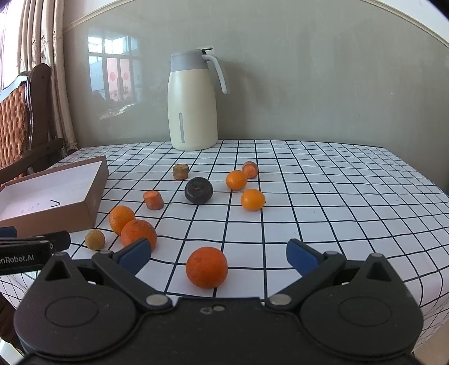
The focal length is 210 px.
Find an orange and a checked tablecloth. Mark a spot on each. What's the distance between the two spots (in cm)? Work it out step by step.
Orange: at (207, 267), depth ≈ 17.0 cm
Checked tablecloth: at (323, 202), depth ≈ 30.2 cm
Offset in the image plane ≈ 17.9 cm
Depth offset = 30.2 - 17.0 = 13.2 cm
Distance = sqrt(offset in the image plane^2 + depth offset^2) = sqrt(17.9^2 + 13.2^2) = 22.2 cm
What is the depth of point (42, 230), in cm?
23.1
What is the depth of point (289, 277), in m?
0.186
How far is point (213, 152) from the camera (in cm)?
52.9
